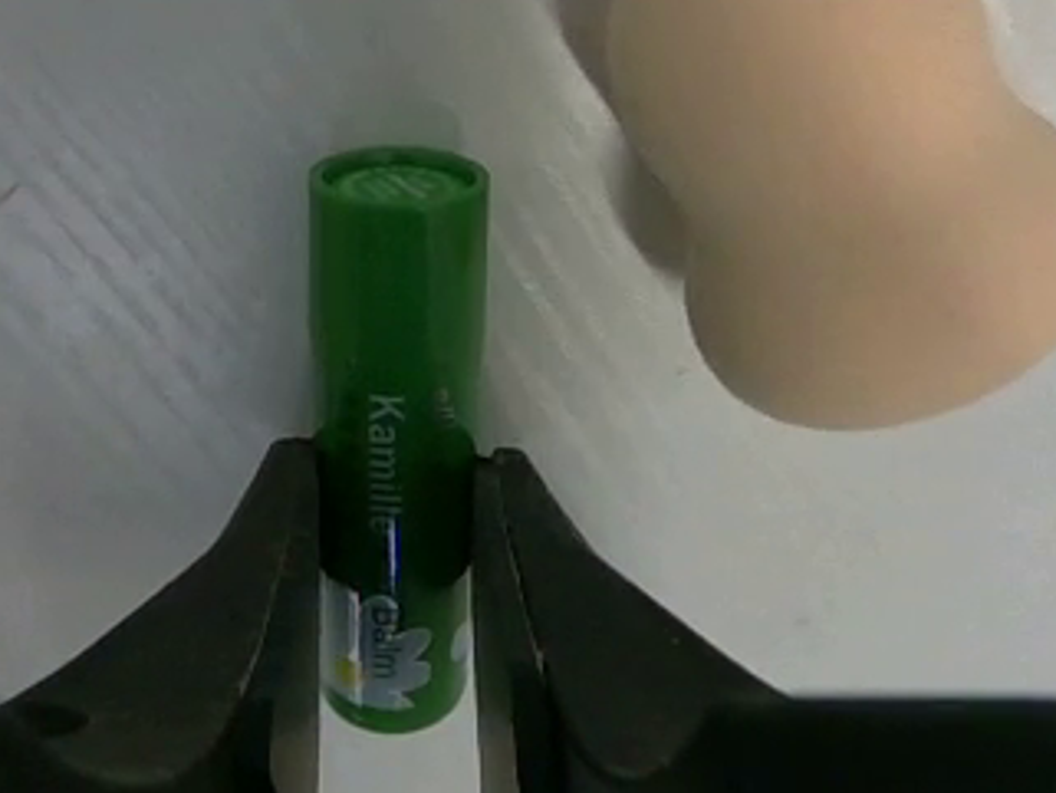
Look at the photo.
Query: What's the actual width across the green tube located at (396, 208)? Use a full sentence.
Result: The green tube located at (396, 208) measures 1.6cm across.
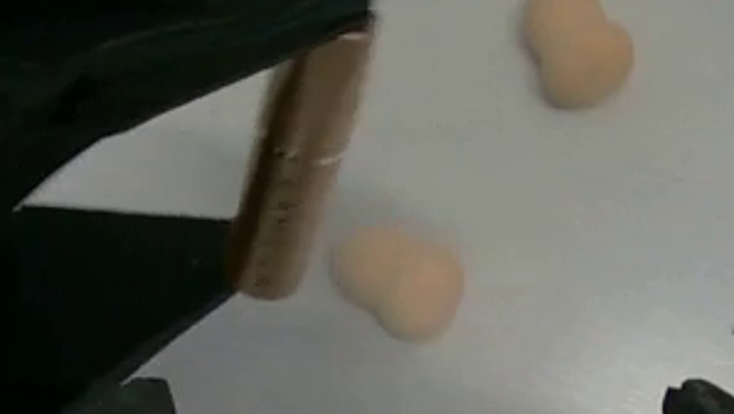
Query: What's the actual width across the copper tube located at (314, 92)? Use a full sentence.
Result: The copper tube located at (314, 92) measures 1.8cm across.
